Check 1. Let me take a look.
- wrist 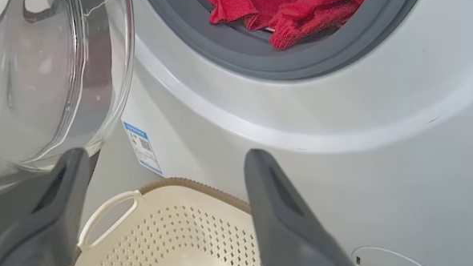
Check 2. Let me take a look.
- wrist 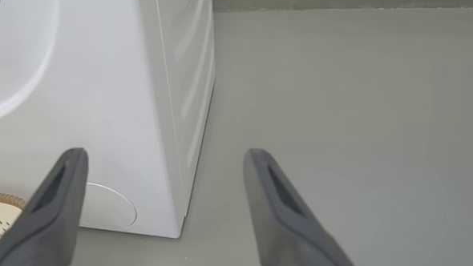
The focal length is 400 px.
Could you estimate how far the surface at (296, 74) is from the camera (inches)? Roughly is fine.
33

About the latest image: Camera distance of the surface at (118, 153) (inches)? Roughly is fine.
17

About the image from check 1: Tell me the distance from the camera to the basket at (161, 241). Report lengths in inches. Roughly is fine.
23

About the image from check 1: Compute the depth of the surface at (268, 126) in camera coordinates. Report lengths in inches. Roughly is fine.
18

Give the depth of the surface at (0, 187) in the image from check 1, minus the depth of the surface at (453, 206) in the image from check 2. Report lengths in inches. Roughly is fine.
-14

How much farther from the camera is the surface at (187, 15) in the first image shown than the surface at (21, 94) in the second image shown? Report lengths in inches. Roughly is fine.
3

